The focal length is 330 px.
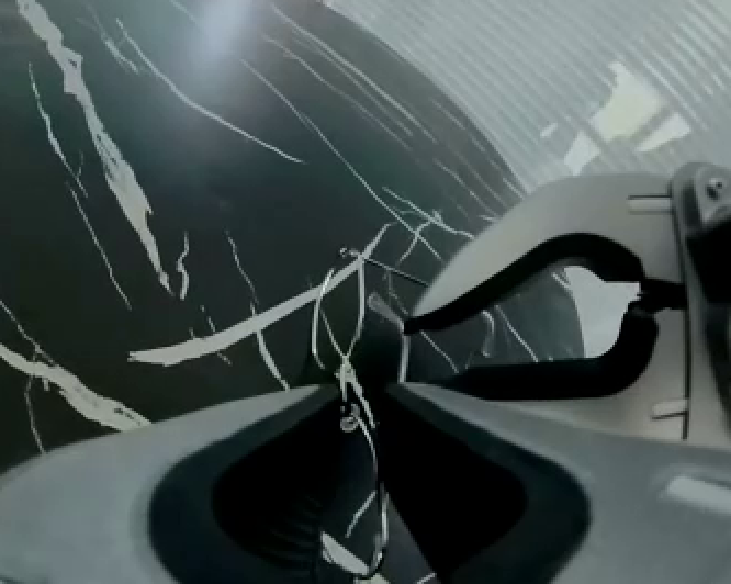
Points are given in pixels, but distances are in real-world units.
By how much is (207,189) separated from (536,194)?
16.0cm

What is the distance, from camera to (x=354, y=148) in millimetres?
265

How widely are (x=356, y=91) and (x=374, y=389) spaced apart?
323 millimetres

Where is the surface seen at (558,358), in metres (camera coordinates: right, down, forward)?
(0.176, 0.067, 0.286)

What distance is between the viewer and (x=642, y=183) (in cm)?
9.1

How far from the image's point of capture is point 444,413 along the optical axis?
0.09 m

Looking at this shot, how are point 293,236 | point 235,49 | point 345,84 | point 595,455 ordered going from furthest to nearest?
point 345,84 → point 235,49 → point 293,236 → point 595,455

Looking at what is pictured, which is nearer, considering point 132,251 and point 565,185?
point 565,185

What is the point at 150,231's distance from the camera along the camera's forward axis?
5.32 inches

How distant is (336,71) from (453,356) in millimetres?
334

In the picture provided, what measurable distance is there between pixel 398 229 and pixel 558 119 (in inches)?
18.82

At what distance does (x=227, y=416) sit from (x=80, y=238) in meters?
0.10

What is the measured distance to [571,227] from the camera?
0.343ft

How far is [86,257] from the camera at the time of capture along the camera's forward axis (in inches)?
4.47

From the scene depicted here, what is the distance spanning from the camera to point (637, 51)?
1.192 feet

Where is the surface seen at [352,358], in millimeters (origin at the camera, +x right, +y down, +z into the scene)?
(-7, 34, 168)

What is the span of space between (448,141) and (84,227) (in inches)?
16.29

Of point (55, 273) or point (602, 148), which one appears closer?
point (55, 273)

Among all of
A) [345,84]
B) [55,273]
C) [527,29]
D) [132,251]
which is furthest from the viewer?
[527,29]

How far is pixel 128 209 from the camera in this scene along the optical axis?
0.434 feet

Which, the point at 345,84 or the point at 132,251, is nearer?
the point at 132,251

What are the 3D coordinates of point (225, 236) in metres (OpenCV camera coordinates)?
(-0.071, -0.027, 0.158)

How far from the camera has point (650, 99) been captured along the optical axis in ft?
1.26
